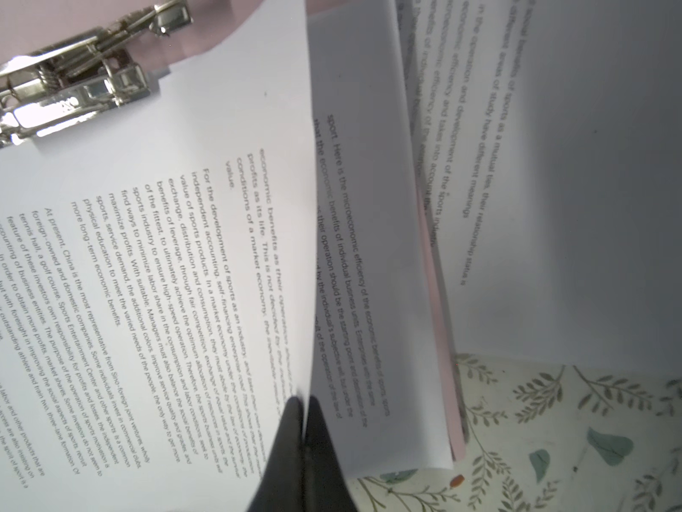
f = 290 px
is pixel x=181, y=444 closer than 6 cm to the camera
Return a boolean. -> False
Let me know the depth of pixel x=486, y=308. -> About 15.6 cm.
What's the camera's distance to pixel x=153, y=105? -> The depth is 10.6 cm.
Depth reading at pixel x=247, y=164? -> That's 11.6 cm.
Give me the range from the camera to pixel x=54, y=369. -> About 13.4 cm.
